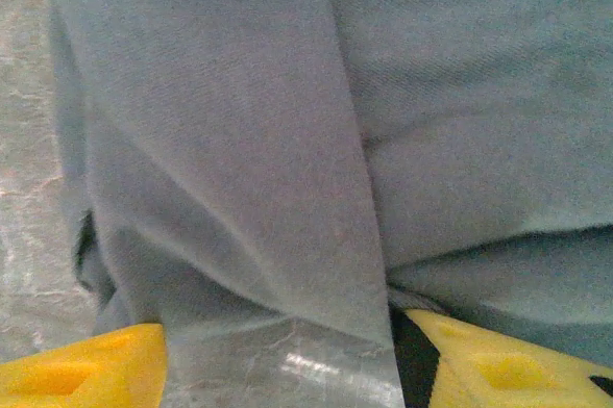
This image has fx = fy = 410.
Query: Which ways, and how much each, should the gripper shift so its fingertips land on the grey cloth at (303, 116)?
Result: Right by 5mm, up by 44mm, forward by 24mm.
